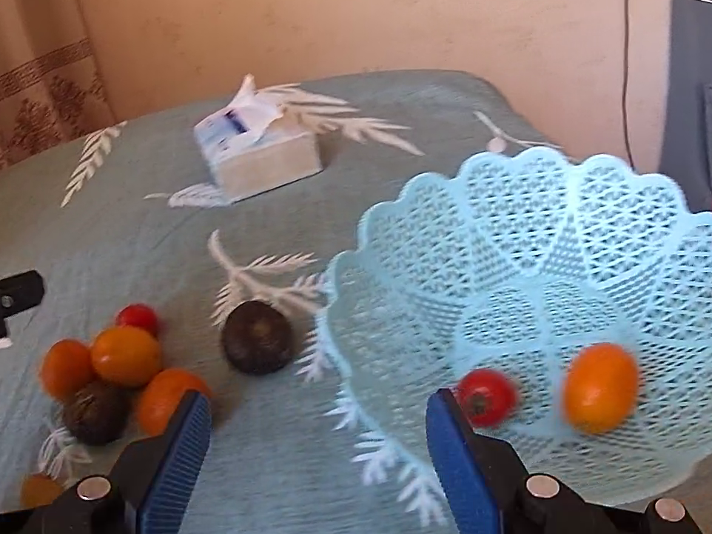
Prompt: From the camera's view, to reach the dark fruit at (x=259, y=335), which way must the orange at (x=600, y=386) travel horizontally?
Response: left

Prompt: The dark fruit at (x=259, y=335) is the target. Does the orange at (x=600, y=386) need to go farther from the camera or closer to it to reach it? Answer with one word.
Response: farther

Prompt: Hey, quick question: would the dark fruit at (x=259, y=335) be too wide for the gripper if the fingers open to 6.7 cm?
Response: no

